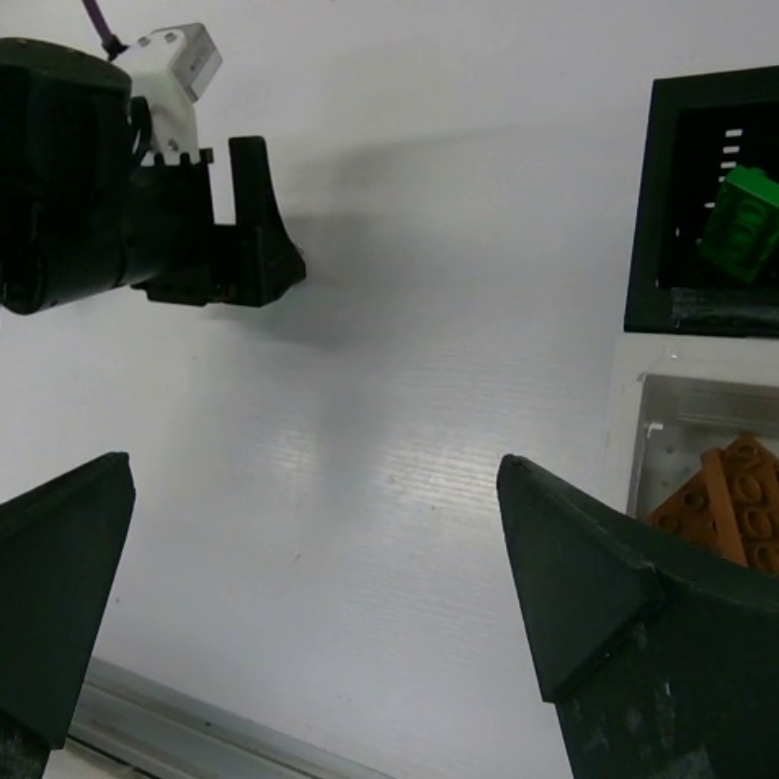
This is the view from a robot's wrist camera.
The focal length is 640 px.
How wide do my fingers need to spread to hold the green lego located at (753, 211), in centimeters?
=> Just about 3.1 centimeters.
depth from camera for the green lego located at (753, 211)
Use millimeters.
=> That's 279 millimeters.
